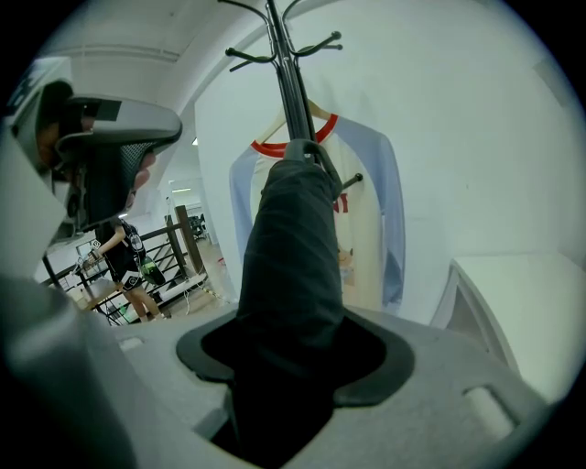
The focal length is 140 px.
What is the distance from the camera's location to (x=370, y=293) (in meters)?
0.388

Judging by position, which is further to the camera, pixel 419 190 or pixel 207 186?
pixel 207 186

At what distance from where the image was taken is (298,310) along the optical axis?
6.7cm

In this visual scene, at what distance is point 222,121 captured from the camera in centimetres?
74.3

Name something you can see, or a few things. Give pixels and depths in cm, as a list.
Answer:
- folded umbrella (293, 247): 8.2 cm

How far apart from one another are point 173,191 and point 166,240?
8.659ft

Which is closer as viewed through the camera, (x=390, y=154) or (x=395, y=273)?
(x=390, y=154)

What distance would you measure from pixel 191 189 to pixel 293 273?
16.819 feet

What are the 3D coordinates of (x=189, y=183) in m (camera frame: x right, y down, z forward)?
(-3.323, -1.589, 3.624)

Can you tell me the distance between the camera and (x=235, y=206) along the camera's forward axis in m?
0.372

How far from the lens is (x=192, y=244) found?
186.5 cm

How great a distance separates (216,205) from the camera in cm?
103.6

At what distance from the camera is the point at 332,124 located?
285 mm

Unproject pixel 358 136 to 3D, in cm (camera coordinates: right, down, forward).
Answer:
(16.1, -24.2, 28.6)

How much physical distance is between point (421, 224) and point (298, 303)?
57.8cm

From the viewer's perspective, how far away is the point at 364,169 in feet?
1.015

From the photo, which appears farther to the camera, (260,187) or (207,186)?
(207,186)

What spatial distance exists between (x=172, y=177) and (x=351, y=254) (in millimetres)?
4972
